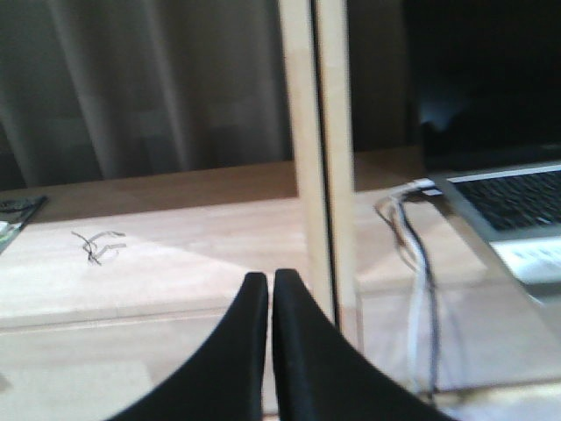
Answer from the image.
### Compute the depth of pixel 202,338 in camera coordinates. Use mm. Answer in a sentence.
In this image, the depth of pixel 202,338 is roughly 431 millimetres.

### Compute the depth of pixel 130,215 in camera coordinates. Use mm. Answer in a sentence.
In this image, the depth of pixel 130,215 is roughly 557 millimetres.

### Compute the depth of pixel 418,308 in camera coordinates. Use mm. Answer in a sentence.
In this image, the depth of pixel 418,308 is roughly 398 millimetres.

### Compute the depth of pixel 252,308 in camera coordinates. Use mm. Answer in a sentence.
In this image, the depth of pixel 252,308 is roughly 94 millimetres.

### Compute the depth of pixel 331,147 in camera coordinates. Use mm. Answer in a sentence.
In this image, the depth of pixel 331,147 is roughly 335 millimetres.

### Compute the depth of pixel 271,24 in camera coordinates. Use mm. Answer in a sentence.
In this image, the depth of pixel 271,24 is roughly 648 millimetres.

